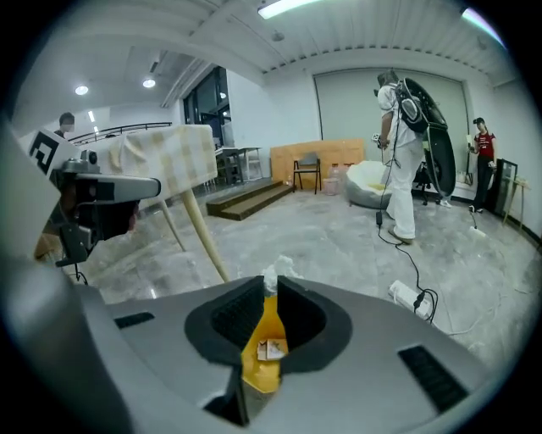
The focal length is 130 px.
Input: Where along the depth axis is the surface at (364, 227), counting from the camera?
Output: It's roughly 97.5 cm from the lens.
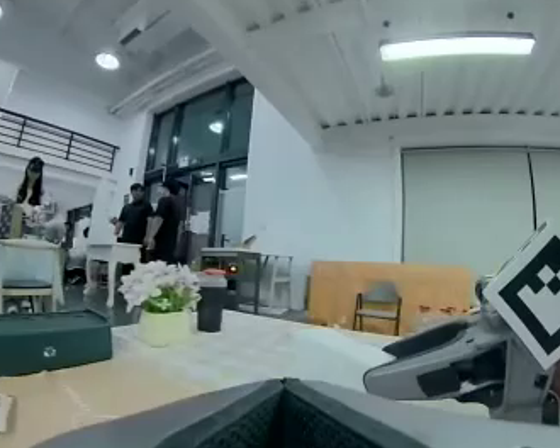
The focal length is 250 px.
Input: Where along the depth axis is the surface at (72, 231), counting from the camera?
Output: It's roughly 540.2 cm from the lens.
